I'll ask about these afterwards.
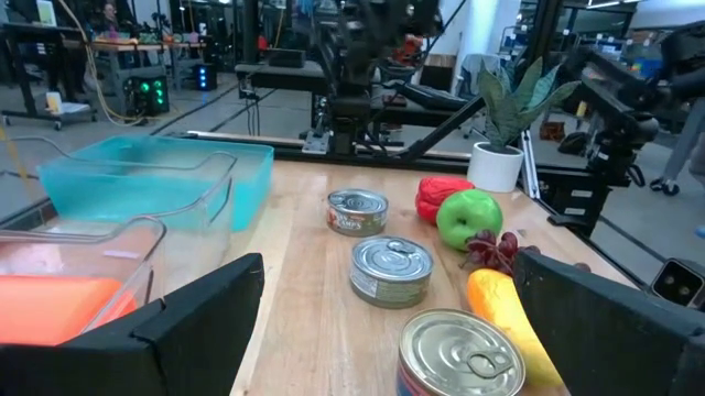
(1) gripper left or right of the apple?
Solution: Left
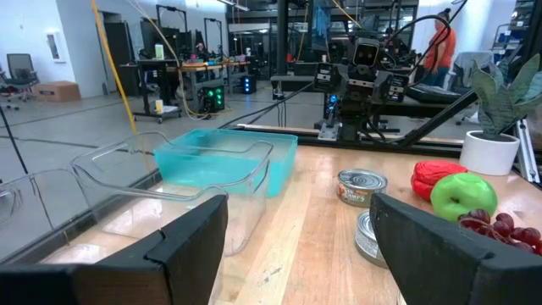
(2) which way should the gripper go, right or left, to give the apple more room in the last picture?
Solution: Left
